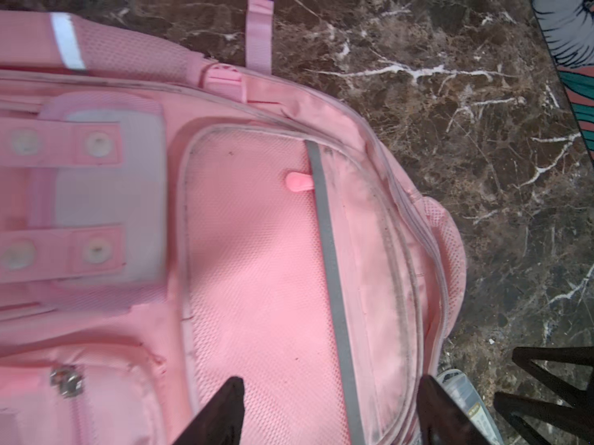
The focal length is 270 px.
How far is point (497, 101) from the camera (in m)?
0.398
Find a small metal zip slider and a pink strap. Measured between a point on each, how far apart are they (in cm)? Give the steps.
Small metal zip slider: at (66, 378), depth ≈ 14.3 cm
Pink strap: at (26, 255), depth ≈ 14.6 cm
Gap across the image ≈ 6.5 cm
Depth gap = 14.6 − 14.3 = 0.3 cm
Total distance = √(gap across the image² + depth gap²) = √(6.5² + 0.3²) = 6.5 cm
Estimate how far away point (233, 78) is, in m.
0.227
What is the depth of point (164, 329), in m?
0.165
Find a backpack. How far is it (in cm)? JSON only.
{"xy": [196, 231], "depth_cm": 17.8}
